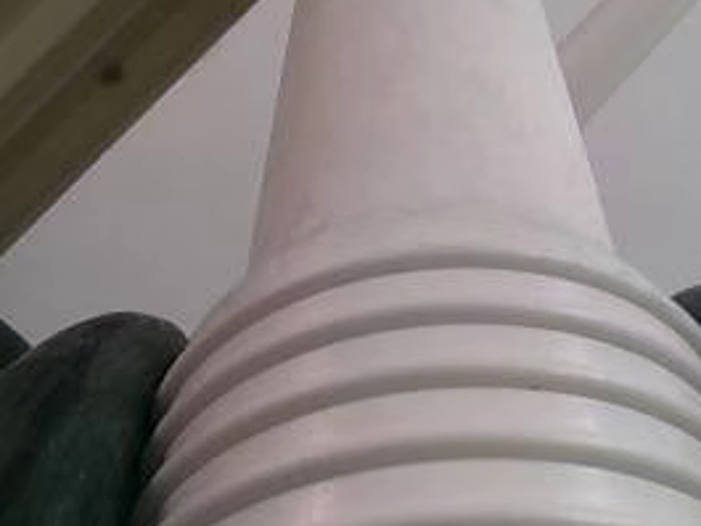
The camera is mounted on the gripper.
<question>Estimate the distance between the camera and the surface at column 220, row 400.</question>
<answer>70 millimetres.</answer>
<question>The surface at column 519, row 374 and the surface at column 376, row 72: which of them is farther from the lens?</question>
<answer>The surface at column 376, row 72.</answer>
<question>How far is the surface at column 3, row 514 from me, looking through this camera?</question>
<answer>63 millimetres.</answer>
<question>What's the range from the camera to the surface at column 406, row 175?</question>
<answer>84 millimetres.</answer>
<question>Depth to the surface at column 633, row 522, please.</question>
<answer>59 millimetres.</answer>
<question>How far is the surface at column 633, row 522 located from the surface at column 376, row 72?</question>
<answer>50 millimetres.</answer>
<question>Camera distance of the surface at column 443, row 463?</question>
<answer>61 millimetres.</answer>
